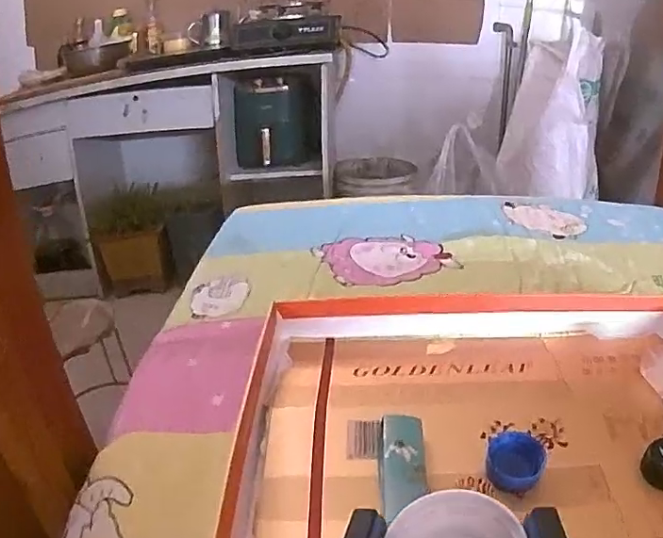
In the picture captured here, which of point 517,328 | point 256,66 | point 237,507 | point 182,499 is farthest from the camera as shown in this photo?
point 256,66

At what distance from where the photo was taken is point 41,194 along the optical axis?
73.20 inches

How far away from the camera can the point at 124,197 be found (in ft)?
6.605

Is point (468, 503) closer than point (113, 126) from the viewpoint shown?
Yes

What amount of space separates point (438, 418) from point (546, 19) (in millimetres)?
2067

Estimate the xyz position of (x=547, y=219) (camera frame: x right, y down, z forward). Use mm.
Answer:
(232, -59, 602)

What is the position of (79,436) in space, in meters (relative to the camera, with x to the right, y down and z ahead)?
(-0.151, 0.089, 0.307)

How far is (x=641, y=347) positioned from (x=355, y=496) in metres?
0.234

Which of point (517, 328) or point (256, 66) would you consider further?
point (256, 66)

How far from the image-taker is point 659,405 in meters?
0.301

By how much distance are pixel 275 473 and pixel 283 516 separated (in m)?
0.028

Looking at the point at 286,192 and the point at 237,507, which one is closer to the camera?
the point at 237,507

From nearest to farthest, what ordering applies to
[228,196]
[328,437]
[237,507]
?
[237,507]
[328,437]
[228,196]

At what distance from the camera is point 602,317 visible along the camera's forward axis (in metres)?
0.377

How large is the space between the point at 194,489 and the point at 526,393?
19.8 cm

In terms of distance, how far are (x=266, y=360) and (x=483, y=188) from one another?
3.763 feet

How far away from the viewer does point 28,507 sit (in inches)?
9.81

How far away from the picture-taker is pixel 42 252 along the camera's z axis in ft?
6.476

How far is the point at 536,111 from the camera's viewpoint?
1460 millimetres

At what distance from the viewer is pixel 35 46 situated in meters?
2.055

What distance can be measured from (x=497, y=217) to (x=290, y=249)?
0.224 metres

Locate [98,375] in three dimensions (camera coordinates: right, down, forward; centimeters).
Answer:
(-66.6, 26.7, 152.4)

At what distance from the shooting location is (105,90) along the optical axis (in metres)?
1.647
